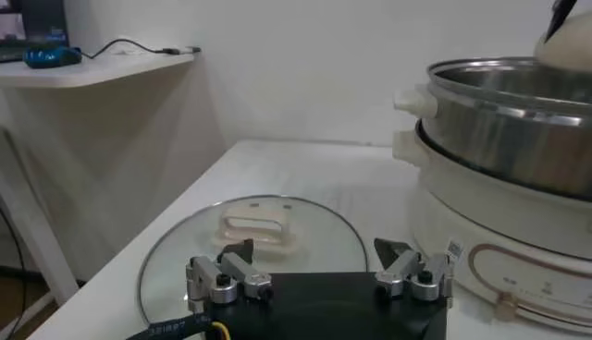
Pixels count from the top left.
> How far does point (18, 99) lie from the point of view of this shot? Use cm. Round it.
90
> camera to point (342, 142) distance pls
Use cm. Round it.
74
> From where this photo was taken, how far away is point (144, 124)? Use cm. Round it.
84
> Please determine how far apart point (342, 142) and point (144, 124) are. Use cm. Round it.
55
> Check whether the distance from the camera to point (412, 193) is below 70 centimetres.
yes
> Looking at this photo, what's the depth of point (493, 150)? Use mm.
258
